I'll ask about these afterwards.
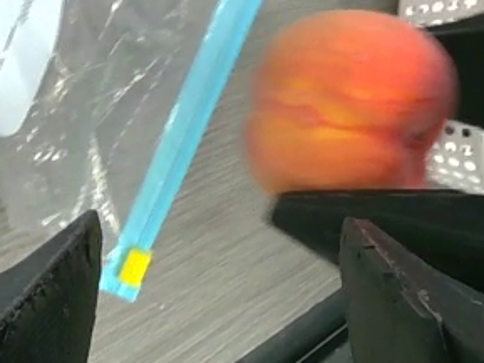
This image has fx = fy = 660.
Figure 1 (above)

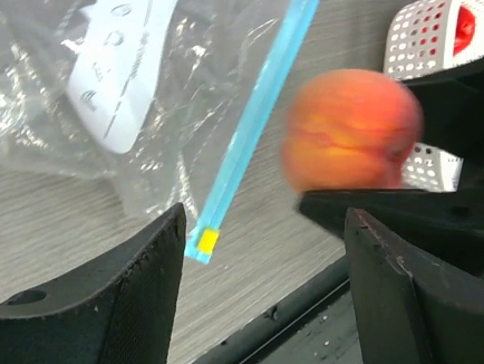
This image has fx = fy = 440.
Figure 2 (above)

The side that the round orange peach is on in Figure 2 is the right.
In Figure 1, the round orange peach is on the right.
